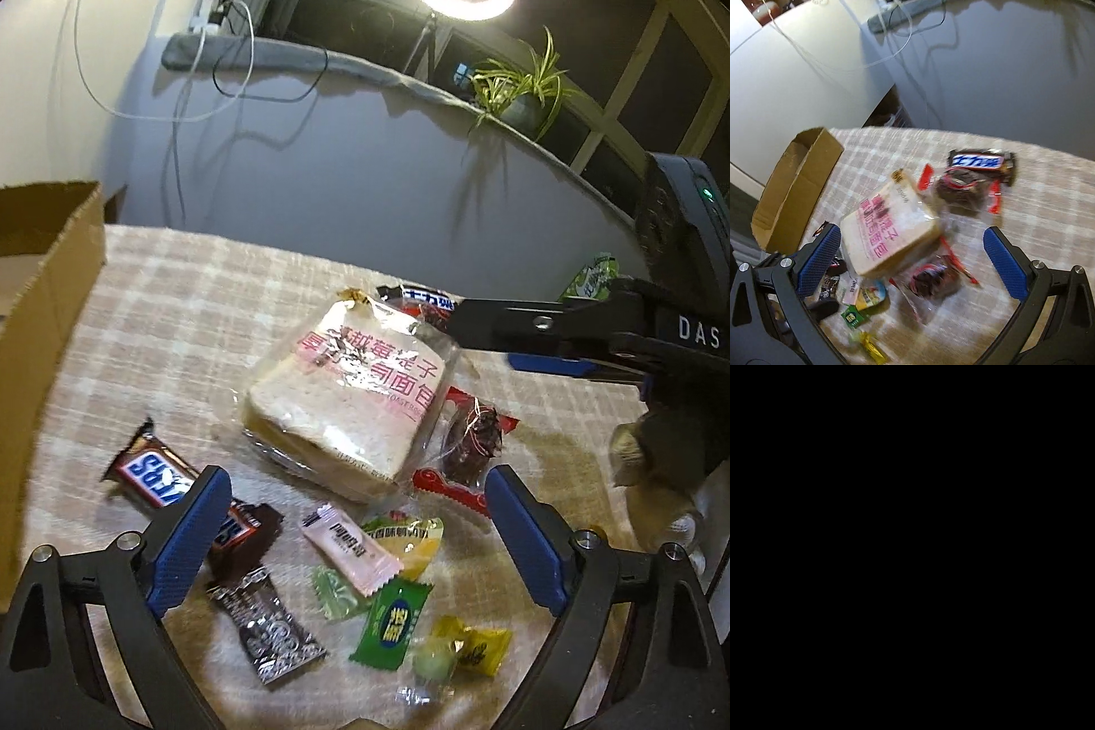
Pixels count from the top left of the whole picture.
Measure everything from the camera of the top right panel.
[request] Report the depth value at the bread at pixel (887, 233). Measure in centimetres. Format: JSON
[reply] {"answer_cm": 16.0}
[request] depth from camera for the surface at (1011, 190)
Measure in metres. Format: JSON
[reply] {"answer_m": 0.163}
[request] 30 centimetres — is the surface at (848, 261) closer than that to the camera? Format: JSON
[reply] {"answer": true}
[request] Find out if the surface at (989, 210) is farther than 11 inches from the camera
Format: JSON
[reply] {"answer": false}
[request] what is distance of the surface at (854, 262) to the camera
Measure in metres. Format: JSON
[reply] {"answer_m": 0.160}
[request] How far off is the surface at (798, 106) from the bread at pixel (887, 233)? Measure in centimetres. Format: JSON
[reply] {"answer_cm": 45.0}
